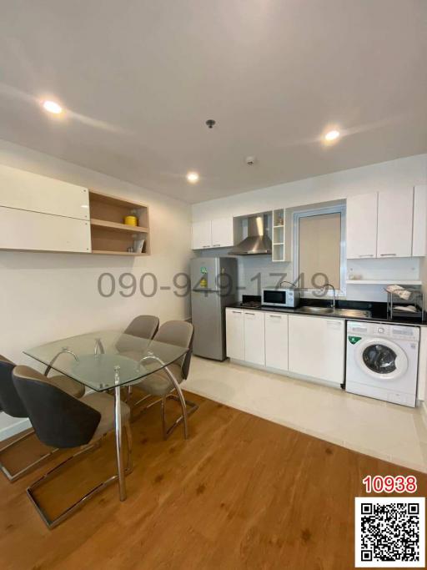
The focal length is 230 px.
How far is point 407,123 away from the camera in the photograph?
189 cm

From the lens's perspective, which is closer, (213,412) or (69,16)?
(69,16)

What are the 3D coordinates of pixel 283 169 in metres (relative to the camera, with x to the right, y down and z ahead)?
(0.85, -1.38, 2.78)

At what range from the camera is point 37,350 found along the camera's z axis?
7.05ft

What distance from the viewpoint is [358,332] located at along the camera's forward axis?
2494 millimetres

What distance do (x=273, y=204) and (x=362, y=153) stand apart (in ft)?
3.90

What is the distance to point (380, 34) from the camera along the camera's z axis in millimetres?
1172

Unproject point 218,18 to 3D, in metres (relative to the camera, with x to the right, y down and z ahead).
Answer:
(0.03, -1.25, 1.09)

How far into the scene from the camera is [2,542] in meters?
1.28

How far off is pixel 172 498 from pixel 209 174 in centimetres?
309

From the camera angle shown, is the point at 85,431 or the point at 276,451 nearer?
the point at 85,431

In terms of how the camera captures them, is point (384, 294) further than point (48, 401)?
Yes

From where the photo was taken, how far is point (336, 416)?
87.3 inches

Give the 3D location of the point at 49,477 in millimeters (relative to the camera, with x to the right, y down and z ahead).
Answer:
(-1179, 1386, 1665)

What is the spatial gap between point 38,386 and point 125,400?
5.32 feet

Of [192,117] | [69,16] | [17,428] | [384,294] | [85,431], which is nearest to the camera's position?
[69,16]

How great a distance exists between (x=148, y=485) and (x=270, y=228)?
3281 millimetres

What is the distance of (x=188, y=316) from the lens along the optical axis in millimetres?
4105

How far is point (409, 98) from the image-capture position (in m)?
1.61

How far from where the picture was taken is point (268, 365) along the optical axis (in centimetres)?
316

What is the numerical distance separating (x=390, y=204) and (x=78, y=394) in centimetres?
359

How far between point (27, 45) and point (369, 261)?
346 centimetres

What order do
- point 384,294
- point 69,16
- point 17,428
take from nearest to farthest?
point 69,16 < point 17,428 < point 384,294
